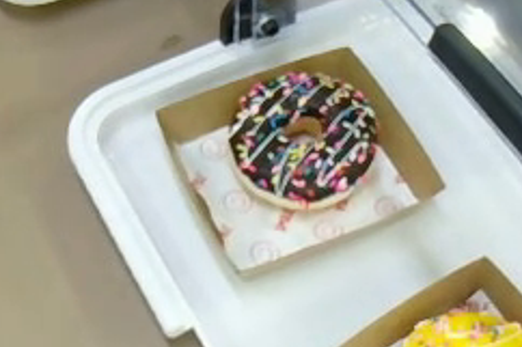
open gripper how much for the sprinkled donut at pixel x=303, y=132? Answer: 9.0 cm
